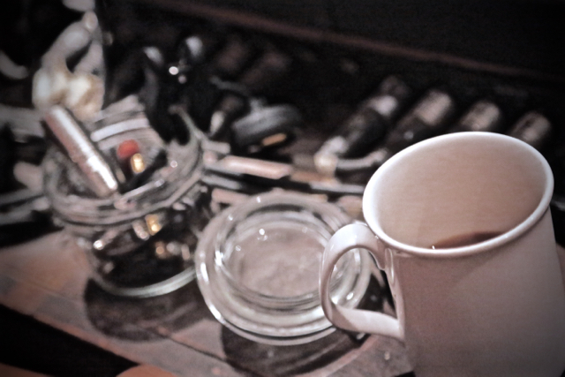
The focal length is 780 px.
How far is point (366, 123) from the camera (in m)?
0.531
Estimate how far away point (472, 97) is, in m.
0.530
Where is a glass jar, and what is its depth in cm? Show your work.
Pixel: (135, 215)
Edge pixels: (100, 120), (165, 291)
Size in pixels = sqrt((165 - 100)^2 + (291 - 120)^2) = 183 px
Physical size: about 11.4 cm
Distance = focal length * physical size / size in pixels = 780 * 11.4 / 183 = 48.6 cm
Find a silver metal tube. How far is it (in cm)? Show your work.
Pixel: (81, 151)
Edge pixels: (50, 109), (111, 193)
Size in pixels = sqrt((111 - 50)^2 + (193 - 109)^2) = 104 px
Physical size: about 6.2 cm
Distance = focal length * physical size / size in pixels = 780 * 6.2 / 104 = 46.5 cm
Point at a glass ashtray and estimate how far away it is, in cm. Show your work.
Pixel: (276, 267)
Edge pixels: (195, 262), (370, 271)
Size in pixels = sqrt((370 - 195)^2 + (271 - 262)^2) = 175 px
Physical size: about 10.3 cm
Distance = focal length * physical size / size in pixels = 780 * 10.3 / 175 = 45.9 cm
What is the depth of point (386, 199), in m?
0.355
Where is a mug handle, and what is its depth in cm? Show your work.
Pixel: (345, 313)
Edge pixels: (342, 228), (365, 332)
Size in pixels = sqrt((365 - 342)^2 + (332 - 228)^2) = 107 px
Physical size: about 4.9 cm
Distance = focal length * physical size / size in pixels = 780 * 4.9 / 107 = 35.7 cm
